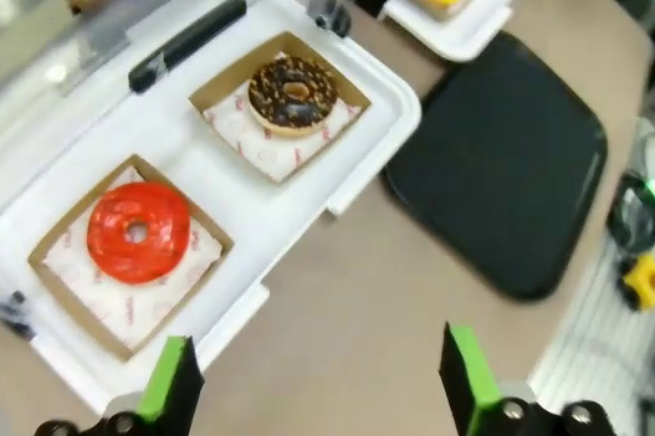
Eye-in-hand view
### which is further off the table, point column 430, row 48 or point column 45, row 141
Point column 45, row 141

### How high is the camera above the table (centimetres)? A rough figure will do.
About 42 centimeters

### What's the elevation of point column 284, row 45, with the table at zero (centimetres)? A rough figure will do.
About 2 centimeters

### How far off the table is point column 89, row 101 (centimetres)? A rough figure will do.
About 19 centimeters

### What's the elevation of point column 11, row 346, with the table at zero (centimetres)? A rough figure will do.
About 0 centimeters

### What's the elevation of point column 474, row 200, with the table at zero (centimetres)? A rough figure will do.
About 0 centimeters

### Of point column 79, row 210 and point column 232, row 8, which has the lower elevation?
Point column 79, row 210

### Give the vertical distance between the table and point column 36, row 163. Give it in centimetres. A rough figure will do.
About 19 centimeters

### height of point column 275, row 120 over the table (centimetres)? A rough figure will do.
About 3 centimeters

